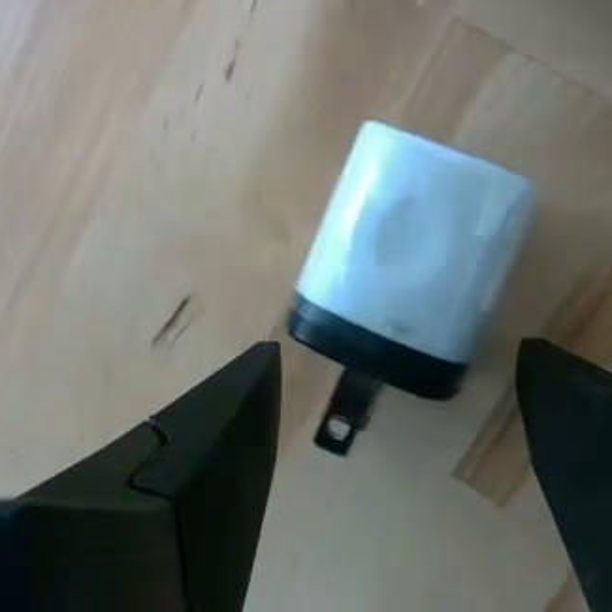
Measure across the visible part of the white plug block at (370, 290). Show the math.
True size: about 2.8 cm
Endpoints: (306, 263), (480, 336)
Size in the image = sqrt((480 - 306)^2 + (336 - 263)^2) = 189 px
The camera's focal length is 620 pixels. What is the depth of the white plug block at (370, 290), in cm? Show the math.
Depth = focal length * true size / size in the image = 620 * 2.8 / 189 = 9.2 cm
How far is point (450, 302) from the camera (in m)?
0.09
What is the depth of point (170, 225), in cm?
12.2
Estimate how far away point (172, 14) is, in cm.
11.7
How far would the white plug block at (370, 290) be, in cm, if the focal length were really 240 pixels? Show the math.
Depth = focal length * true size / size in the image = 240 * 2.8 / 189 = 3.6 cm
